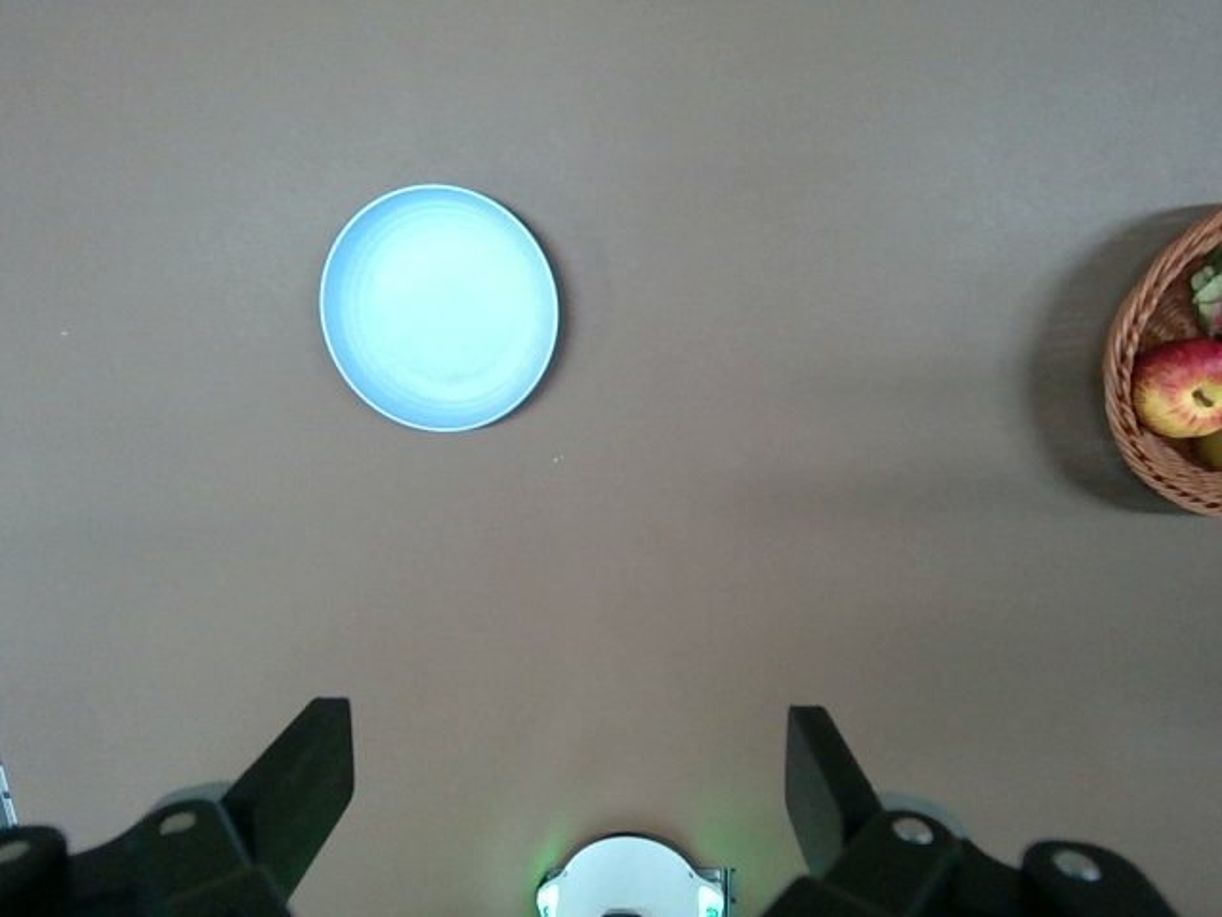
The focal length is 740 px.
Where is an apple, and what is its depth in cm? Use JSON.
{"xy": [1184, 388], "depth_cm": 53.3}
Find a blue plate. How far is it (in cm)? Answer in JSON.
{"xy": [442, 308], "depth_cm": 62.5}
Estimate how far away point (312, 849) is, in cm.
13.3
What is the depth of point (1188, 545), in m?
0.636
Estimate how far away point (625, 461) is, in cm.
65.1
